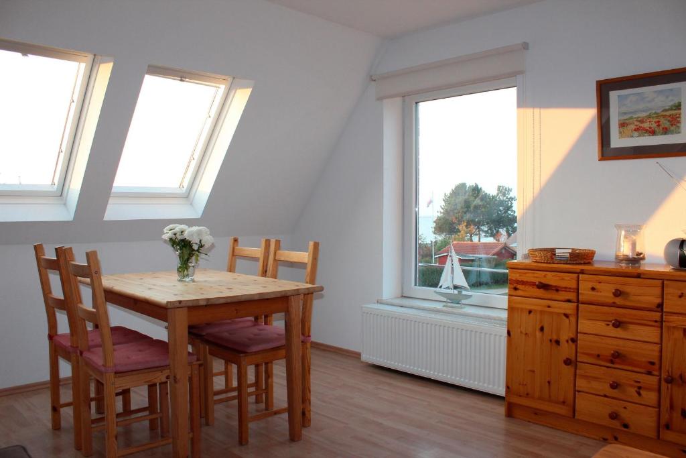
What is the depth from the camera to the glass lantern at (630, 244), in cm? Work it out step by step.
Edge pixels: (630, 224), (630, 264)
Physical size parallel to the image plane ≈ 20.7 cm
Size in pixels = 264 − 224 = 40 px
Focal length ≈ 580 px
Distance = focal length × physical size ÷ size in pixels = 580 × 20.7 ÷ 40 = 300.1 cm
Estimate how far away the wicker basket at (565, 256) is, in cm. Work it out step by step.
Edge pixels: (527, 254), (595, 256)
Physical size parallel to the image plane ≈ 35.6 cm
Size in pixels = √((595 − 527)² + (256 − 254)²) = 68 px
Distance = focal length × physical size ÷ size in pixels = 580 × 35.6 ÷ 68 = 303.6 cm
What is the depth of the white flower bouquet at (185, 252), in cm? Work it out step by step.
Edge pixels: (185, 224), (185, 281)
Physical size parallel to the image plane ≈ 30.1 cm
Size in pixels = 281 − 224 = 57 px
Distance = focal length × physical size ÷ size in pixels = 580 × 30.1 ÷ 57 = 306.3 cm
